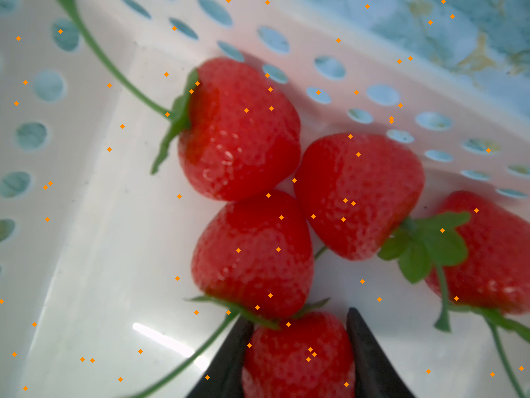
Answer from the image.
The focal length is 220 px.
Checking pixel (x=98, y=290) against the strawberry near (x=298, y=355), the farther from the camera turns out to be pixel (x=98, y=290).
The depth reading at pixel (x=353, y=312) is 3 inches.
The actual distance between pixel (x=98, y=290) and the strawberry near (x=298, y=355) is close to 3 inches.
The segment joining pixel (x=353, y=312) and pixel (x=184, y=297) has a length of 3 inches.
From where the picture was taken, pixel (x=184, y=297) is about 4 inches away.
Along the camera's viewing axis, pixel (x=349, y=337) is 3 inches out.
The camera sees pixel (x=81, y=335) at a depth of 4 inches.
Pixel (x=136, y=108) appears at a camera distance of 4 inches.
